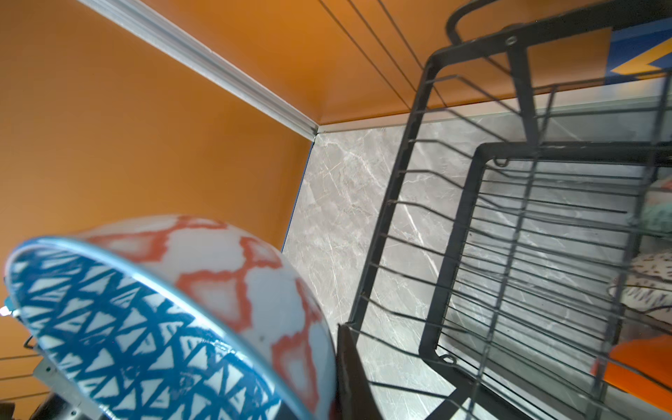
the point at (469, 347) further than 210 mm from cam Yep.
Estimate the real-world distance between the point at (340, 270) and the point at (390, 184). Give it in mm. About 368 mm.
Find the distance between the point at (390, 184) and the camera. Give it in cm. About 18.9 cm.
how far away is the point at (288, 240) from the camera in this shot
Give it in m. About 0.682 m.
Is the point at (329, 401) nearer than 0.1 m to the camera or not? Yep.
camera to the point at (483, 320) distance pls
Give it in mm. About 322 mm.
